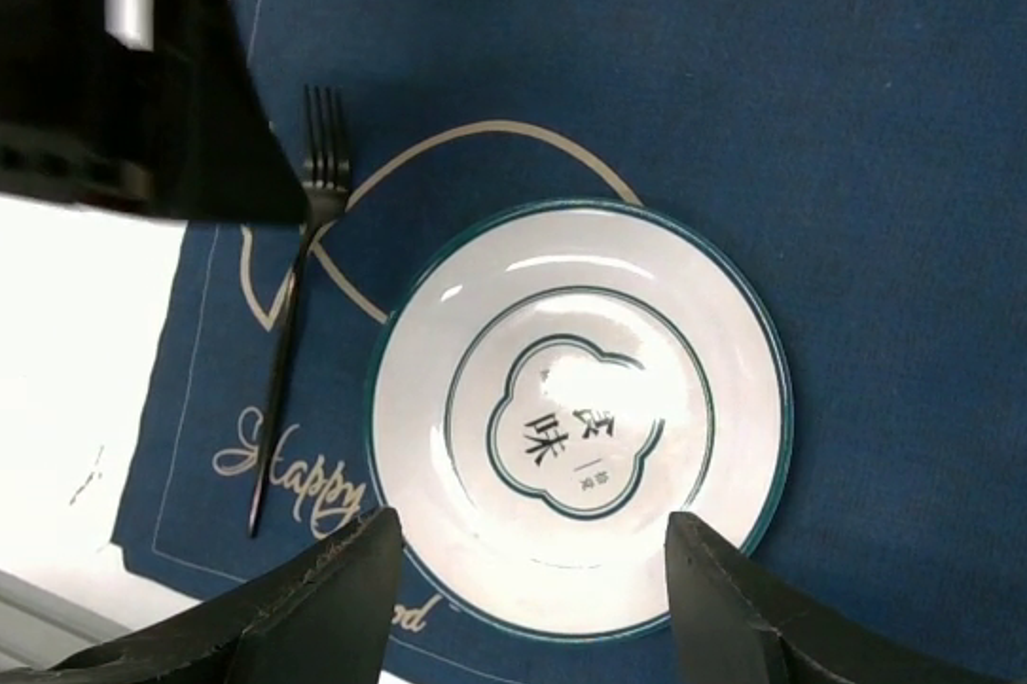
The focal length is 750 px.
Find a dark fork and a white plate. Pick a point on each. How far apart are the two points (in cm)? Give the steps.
Dark fork: pixel (328, 169), depth ≈ 35.3 cm
White plate: pixel (582, 381), depth ≈ 31.2 cm
Offset in the image plane ≈ 15.9 cm
Depth offset = 35.3 - 31.2 = 4.1 cm
Distance = sqrt(offset in the image plane^2 + depth offset^2) = sqrt(15.9^2 + 4.1^2) = 16.4 cm
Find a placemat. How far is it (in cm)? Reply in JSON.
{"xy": [914, 163], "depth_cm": 27.5}
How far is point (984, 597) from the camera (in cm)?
26.7
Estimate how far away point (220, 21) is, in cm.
22.9
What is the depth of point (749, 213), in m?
0.294
